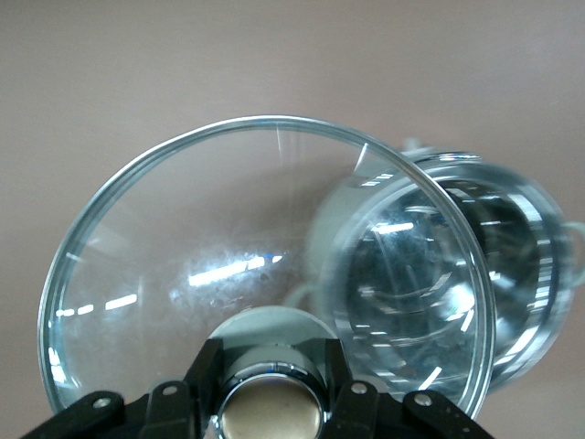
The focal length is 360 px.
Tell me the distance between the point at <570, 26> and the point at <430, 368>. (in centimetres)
Estimated: 44.5 cm.

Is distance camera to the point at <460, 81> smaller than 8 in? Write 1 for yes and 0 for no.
0

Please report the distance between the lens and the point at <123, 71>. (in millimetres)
That's 387 mm.

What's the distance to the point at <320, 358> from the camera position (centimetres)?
Its depth is about 15.3 cm.

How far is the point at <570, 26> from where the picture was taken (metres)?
Depth: 0.417 m.

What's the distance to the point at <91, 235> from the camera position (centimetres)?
The point at <91, 235> sits about 19.2 cm away.

